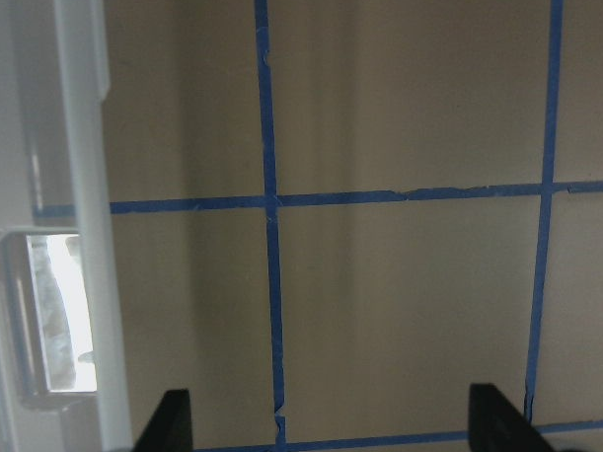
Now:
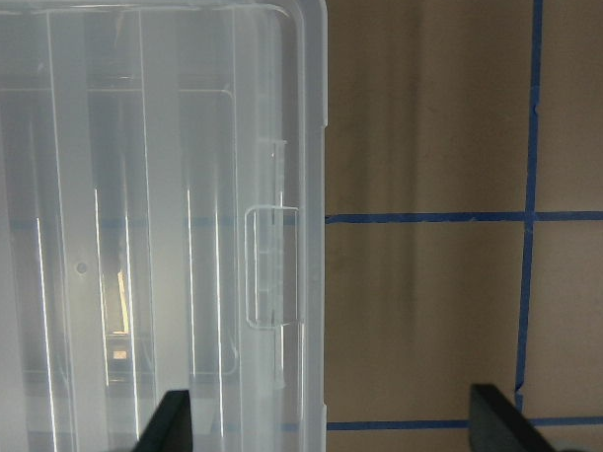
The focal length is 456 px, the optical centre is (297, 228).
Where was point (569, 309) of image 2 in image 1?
[332, 314]
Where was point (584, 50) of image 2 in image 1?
out of view
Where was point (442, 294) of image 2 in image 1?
[169, 302]
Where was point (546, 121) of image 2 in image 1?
[280, 76]
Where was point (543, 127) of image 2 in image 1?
[277, 84]
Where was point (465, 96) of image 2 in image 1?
[167, 43]
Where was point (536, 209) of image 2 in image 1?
[278, 192]
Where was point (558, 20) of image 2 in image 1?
out of view
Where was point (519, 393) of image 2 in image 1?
[279, 415]
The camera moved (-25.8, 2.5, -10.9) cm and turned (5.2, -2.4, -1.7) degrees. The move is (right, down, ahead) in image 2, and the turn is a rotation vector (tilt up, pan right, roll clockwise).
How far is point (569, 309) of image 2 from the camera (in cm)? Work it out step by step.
In image 1: (332, 314)
Lens distortion: small
With the camera's turn undone = (332, 314) rotated by (-5.2, 2.4, 1.7) degrees = (349, 359)
Parallax in x = 349 − 569 = -220 px
Pixels from centre = 349 − 297 = 52 px
Depth = (focal length × move right − pixels from centre × move ahead) / parallax = (456 × (-25.8) − 52 × (-10.9)) / (-220) = (-11764.8 − (-566.8)) / (-220) = -11198 / (-220) = 50.9 cm
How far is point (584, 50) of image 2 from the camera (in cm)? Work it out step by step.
In image 1: out of view, so can't triangulate
Depth ≈ 47.3 cm
